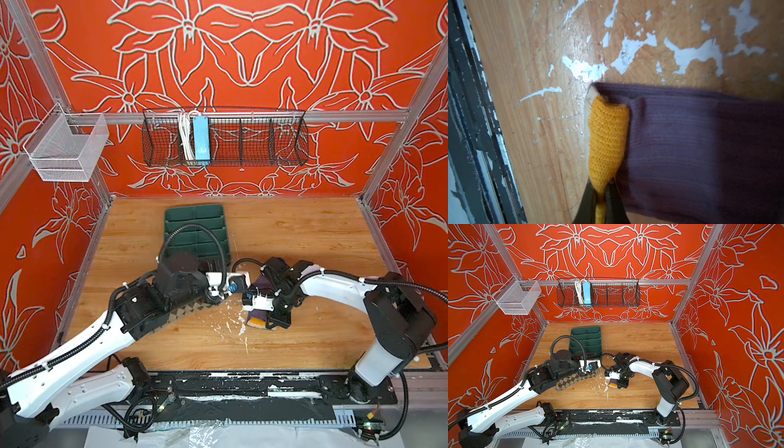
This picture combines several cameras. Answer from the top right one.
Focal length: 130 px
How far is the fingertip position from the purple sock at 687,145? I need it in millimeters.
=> It's 65 mm.
